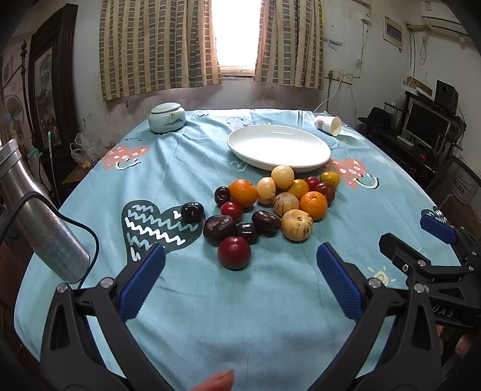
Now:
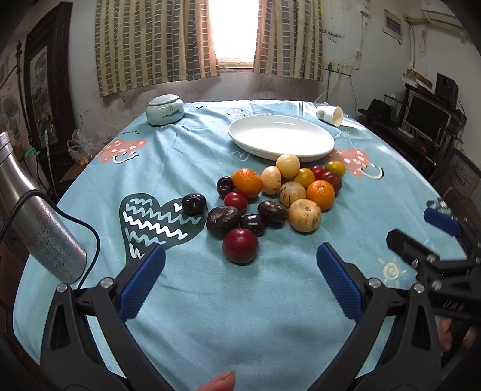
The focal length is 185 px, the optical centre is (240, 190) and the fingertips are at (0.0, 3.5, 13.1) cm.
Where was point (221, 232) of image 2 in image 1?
[216, 239]
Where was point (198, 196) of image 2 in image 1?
[196, 205]
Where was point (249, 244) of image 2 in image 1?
[243, 251]
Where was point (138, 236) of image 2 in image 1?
[139, 240]
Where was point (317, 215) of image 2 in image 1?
[308, 225]
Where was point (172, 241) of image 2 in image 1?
[171, 246]
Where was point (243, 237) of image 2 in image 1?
[237, 245]
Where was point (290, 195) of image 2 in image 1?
[283, 206]
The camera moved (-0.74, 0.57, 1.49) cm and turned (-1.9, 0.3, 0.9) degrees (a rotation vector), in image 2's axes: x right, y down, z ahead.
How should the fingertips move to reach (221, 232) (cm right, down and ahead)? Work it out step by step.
Same point in image 1: (216, 239)
Lens distortion: small
Without the rotation = (216, 239) rotated by (1.9, -0.3, -0.9) degrees = (216, 233)
Parallax in x = 216 − 221 = -5 px, too small to triangulate
Depth ≈ 21.6 cm
Right of the camera = (x − centre x) × depth / focal length = (221 − 240) × 21.6 / 185 = -2.2 cm
Down from the camera = (y − centre y) × depth / focal length = (232 − 190) × 21.6 / 185 = 4.9 cm
Offset = (right, down, depth) − fingertips = (-2.2, 4.9, 21.6) − (0.0, 3.5, 13.1) = (-2.2, 1.4, 8.5) cm
Between the fingers? no
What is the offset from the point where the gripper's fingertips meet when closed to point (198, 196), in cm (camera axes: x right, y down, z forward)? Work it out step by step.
Same point in image 1: (196, 205)
Lens distortion: small
Without the rotation = (196, 205) rotated by (1.9, -0.3, -0.9) degrees = (195, 200)
Parallax in y = 200 − 196 = 4 px, too small to triangulate
Depth ≈ 25.7 cm
Right of the camera = (x − centre x) × depth / focal length = (198 − 240) × 25.7 / 185 = -5.8 cm
Down from the camera = (y − centre y) × depth / focal length = (196 − 190) × 25.7 / 185 = 0.8 cm
Offset = (right, down, depth) − fingertips = (-5.8, 0.8, 25.7) − (0.0, 3.5, 13.1) = (-5.8, -2.7, 12.6) cm
Between the fingers? no
